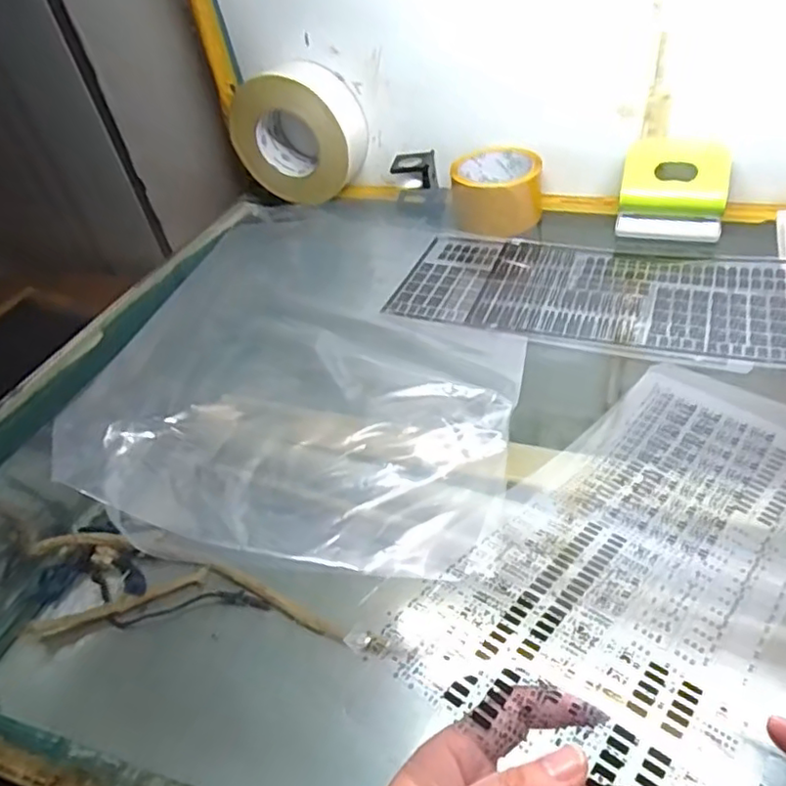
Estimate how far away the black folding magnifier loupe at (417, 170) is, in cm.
69.4
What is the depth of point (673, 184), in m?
0.586
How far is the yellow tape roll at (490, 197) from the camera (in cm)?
65.3
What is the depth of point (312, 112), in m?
0.670
